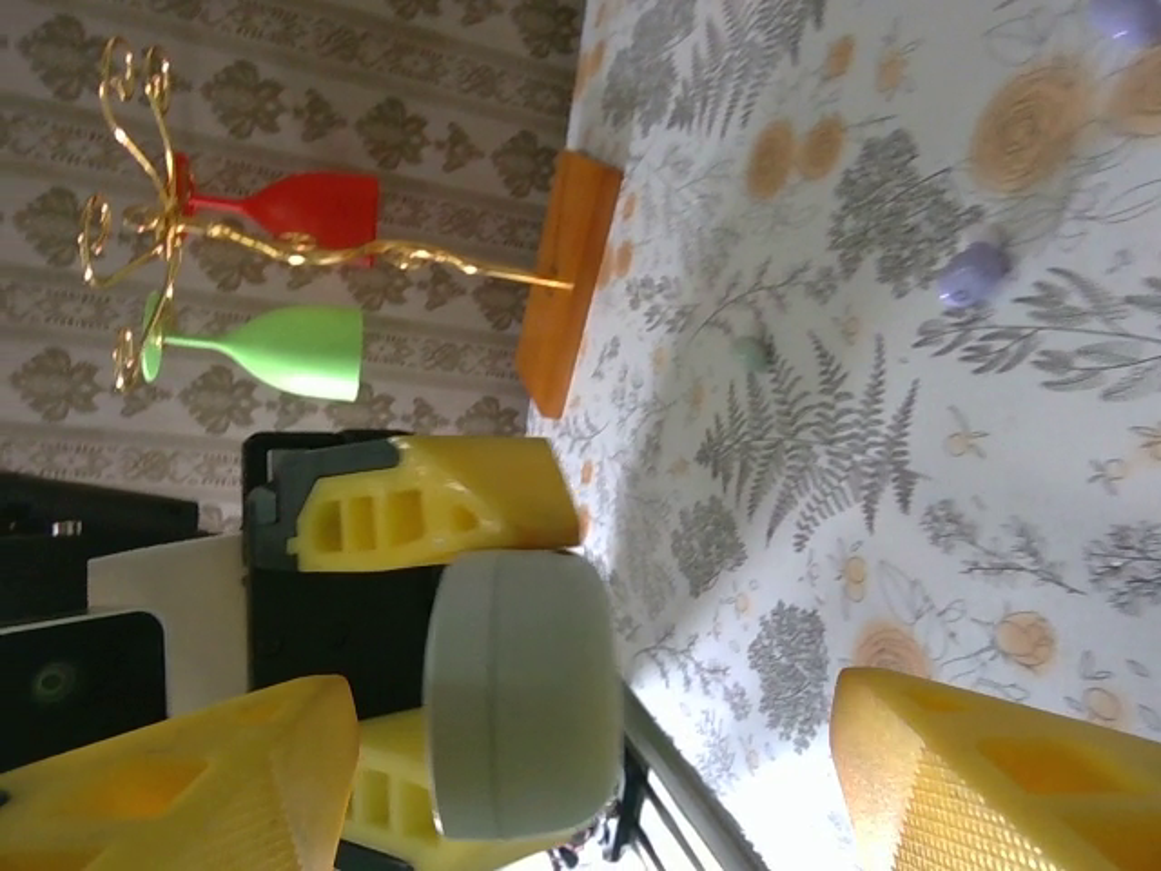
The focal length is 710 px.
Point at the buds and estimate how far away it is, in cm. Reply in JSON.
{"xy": [973, 273], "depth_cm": 22.8}
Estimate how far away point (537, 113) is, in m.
0.74
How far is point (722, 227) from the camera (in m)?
0.40
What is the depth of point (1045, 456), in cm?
21.3
